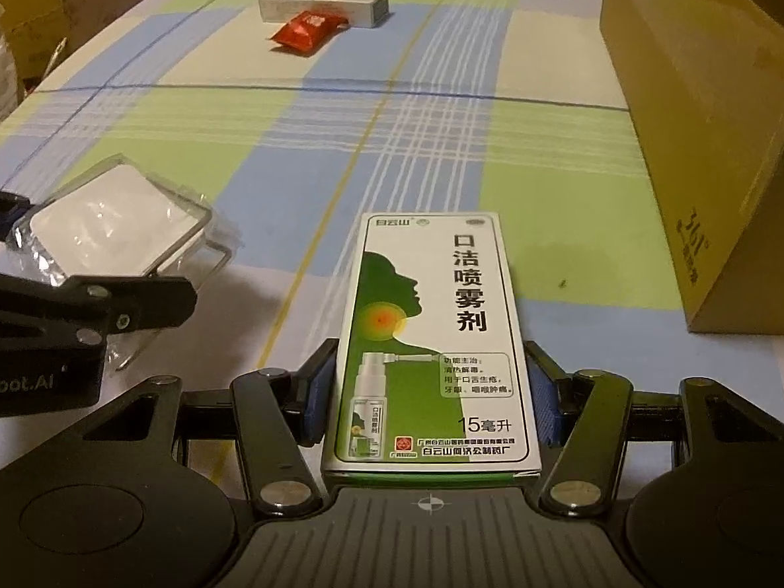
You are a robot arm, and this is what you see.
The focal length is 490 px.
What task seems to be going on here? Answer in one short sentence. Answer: A gripper seems to be grasping a boxed item on a surface covered with a checked cloth.
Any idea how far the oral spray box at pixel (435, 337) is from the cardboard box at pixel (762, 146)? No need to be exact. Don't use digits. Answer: Twelve centimetres.
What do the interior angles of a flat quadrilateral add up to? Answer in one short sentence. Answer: They add up to 360 degrees.
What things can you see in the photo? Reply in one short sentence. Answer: I can see a white and green medicine box, a brown cardboard box, a clear plastic-wrapped item, a small red packet, part of a pale box, a checked cloth and dark gripper parts.
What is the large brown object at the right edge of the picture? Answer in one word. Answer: Box
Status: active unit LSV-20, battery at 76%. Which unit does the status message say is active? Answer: Unit LSV-20
